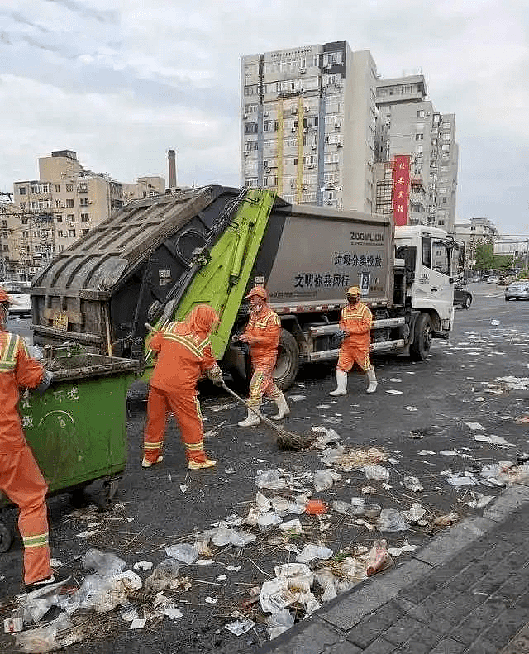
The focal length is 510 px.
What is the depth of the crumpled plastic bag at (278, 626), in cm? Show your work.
Edge pixels: (266, 631), (292, 614)
Actual span ≈ 13.8 cm
Span in the image = √((292 - 266)² + (631 - 614)²) = 31 px
Depth = focal length · actual span / span in the image = 510 · 13.8 / 31 = 227.0 cm
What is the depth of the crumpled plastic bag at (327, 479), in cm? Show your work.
Edge pixels: (314, 479), (341, 479)
Actual span ≈ 20.3 cm
Span in the image = 341 - 314 = 27 px
Depth = focal length · actual span / span in the image = 510 · 20.3 / 27 = 383.4 cm
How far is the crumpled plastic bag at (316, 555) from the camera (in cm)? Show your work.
Edge pixels: (295, 558), (332, 551)
Actual span ≈ 21.0 cm
Span in the image = √((332 - 295)² + (558 - 551)²) = 38 px
Depth = focal length · actual span / span in the image = 510 · 21.0 / 38 = 281.8 cm
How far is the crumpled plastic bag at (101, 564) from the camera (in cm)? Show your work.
Edge pixels: (82, 558), (125, 568)
Actual span ≈ 23.6 cm
Span in the image = √((125 - 82)² + (568 - 558)²) = 44 px
Depth = focal length · actual span / span in the image = 510 · 23.6 / 44 = 273.5 cm
